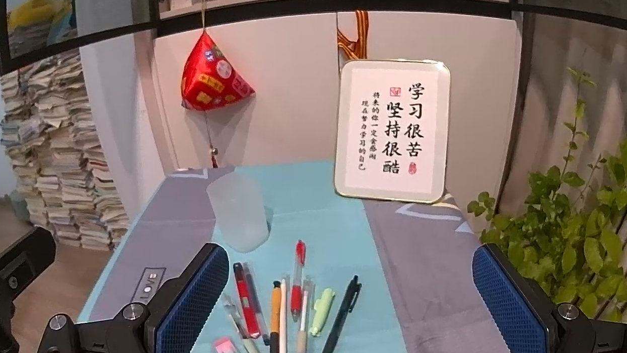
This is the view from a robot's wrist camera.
Q1. Would moving the gripper rightward in the image take it from the green plant at (581, 237) toward the slim white pen at (283, 332)?
A1. no

Q2. Which way would a fan aimed from the green plant at (581, 237) at the slim white pen at (283, 332) push the air, left or right as seen by the camera?
A2. left

Q3. When painting this scene from back to front, would the slim white pen at (283, 332) be painted after the green plant at (581, 237)?
A3. yes

Q4. Tapping the frosted translucent cup at (239, 214) on its right side as the camera sees it: will that move the frosted translucent cup at (239, 214) away from the framed calligraphy sign at (392, 131)?
A4. yes

